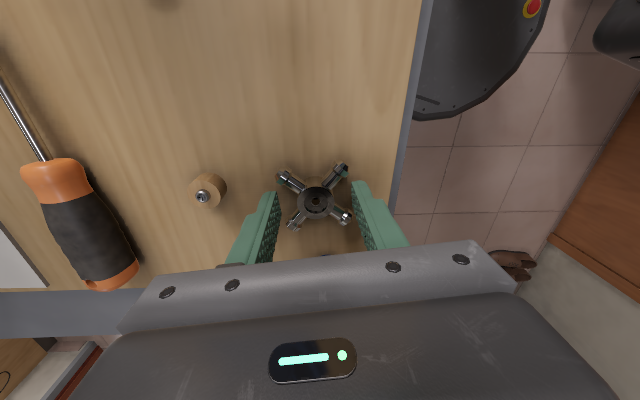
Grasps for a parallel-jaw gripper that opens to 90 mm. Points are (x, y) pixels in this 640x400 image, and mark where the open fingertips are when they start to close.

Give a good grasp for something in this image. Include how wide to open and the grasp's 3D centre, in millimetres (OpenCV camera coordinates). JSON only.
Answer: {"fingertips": [[181, 167], [235, 207]], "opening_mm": 44, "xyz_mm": [-80, -8, 162]}

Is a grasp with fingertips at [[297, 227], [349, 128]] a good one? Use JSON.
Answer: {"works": true}

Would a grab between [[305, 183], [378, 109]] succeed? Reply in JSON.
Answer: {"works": false, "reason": "finger_hits_object"}

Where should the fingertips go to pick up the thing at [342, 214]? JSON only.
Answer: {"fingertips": [[270, 194], [354, 191]]}

